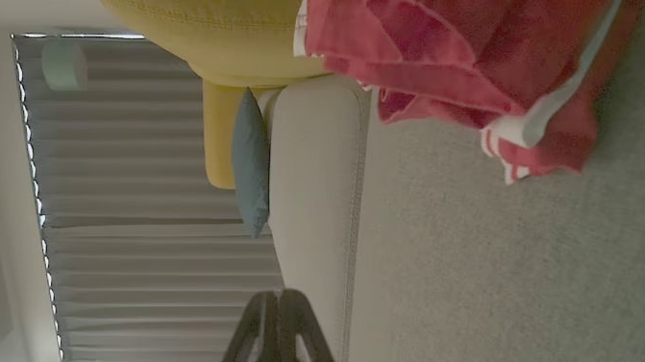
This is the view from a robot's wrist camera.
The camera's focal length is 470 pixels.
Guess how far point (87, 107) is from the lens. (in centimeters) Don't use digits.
Three hundred sixty-one centimetres
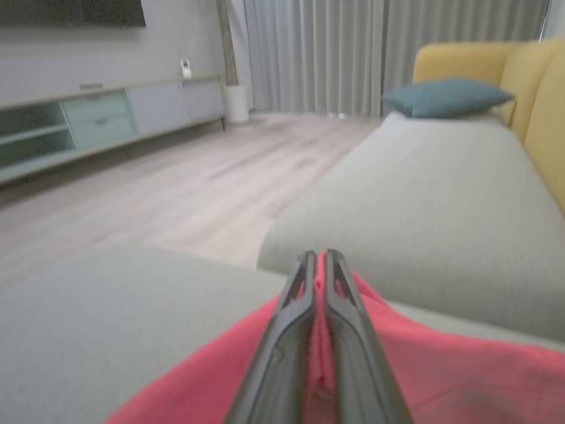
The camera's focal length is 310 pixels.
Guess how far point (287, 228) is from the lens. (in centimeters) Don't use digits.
Fifty-nine centimetres
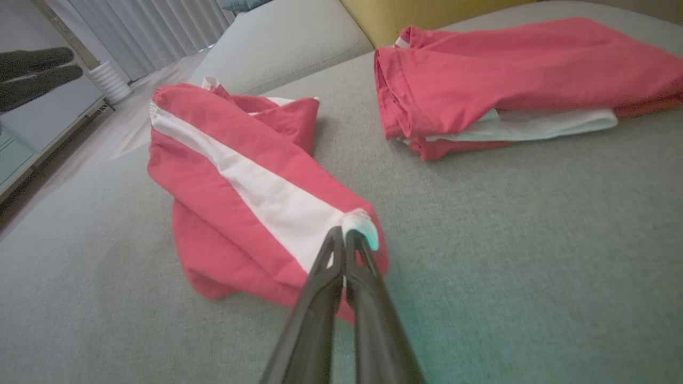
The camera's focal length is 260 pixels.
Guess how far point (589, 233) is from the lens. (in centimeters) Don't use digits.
Fifteen centimetres
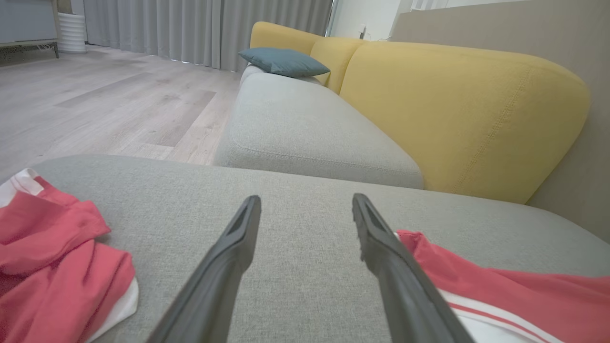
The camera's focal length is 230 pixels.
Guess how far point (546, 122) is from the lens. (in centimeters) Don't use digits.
Fifty-two centimetres
